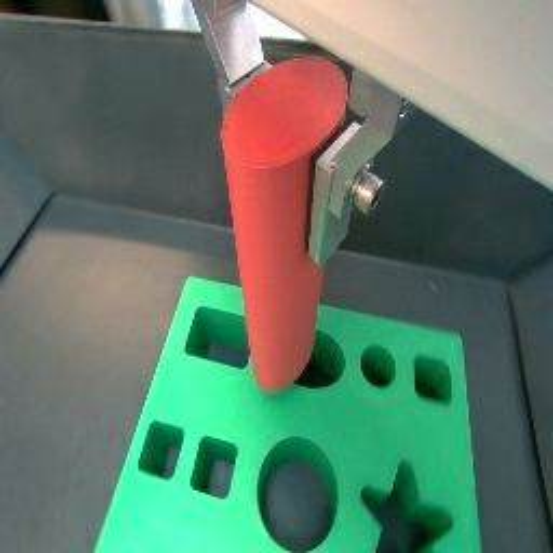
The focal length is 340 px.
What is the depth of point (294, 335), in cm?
17.4
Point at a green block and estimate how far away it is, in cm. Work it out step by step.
Position in the image: (379, 409)
Opposite edges: (141, 415), (467, 415)
Apparent size = 467 - 141 = 326 px
Real size ~ 23.4 cm
Depth = focal length * real size / apparent size = 340 * 23.4 / 326 = 24.4 cm
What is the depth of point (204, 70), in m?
0.298
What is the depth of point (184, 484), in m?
0.223
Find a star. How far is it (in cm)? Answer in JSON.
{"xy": [409, 525], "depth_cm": 24.6}
